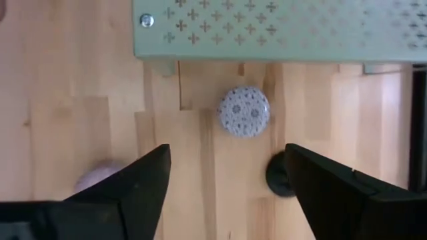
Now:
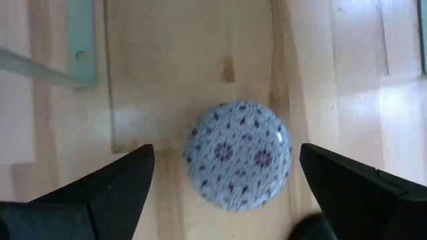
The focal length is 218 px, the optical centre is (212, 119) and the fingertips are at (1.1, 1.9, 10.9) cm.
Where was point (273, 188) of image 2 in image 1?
[259, 127]
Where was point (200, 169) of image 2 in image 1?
[225, 115]
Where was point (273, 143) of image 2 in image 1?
[260, 107]
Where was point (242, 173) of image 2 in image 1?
[244, 119]
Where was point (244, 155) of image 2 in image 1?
[245, 111]
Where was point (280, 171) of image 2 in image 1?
[262, 120]
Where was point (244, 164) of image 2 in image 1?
[246, 115]
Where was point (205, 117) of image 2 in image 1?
[228, 92]
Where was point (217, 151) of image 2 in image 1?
[233, 108]
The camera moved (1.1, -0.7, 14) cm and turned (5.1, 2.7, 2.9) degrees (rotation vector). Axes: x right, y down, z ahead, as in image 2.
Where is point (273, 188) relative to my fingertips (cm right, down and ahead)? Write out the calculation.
Match in image 1: (259, 127)
Lens distortion: small
Without the rotation = (259, 127) rotated by (-5.1, -2.7, -2.9) degrees = (249, 144)
Shift in y = 144 - 188 = -44 px
Pixels from centre = 144 - 119 = 25 px
Depth = (focal length * move down - pixels from centre * move ahead) / shift = (218 * (-0.7) - 25 * 14) / (-44) = (-152.6 - 350) / (-44) = -502.6 / (-44) = 11.4 cm
Right of the camera = (x - centre x) * depth / focal length = (273 - 212) * 11.4 / 218 = 3.2 cm
Down from the camera = (y - centre y) * depth / focal length = (188 - 119) * 11.4 / 218 = 3.6 cm
From the fingertips = (right, down, depth) - fingertips = (3.2, 3.6, 11.4) - (1.1, 1.9, 10.9) = (2.1, 1.7, 0.5) cm
Between the fingers? no
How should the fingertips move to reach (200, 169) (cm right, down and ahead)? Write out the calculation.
Match in image 1: (225, 115)
Lens distortion: small
Without the rotation = (225, 115) rotated by (-5.1, -2.7, -2.9) degrees = (215, 134)
Shift in y = 134 - 169 = -35 px
Pixels from centre = 134 - 119 = 15 px
Depth = (focal length * move down - pixels from centre * move ahead) / shift = (218 * (-0.7) - 15 * 14) / (-35) = (-152.6 - 210) / (-35) = -362.6 / (-35) = 10.4 cm
Right of the camera = (x - centre x) * depth / focal length = (200 - 212) * 10.4 / 218 = -0.6 cm
Down from the camera = (y - centre y) * depth / focal length = (169 - 119) * 10.4 / 218 = 2.4 cm
From the fingertips = (right, down, depth) - fingertips = (-0.6, 2.4, 10.4) - (1.1, 1.9, 10.9) = (-1.7, 0.5, -0.5) cm
Between the fingers? yes
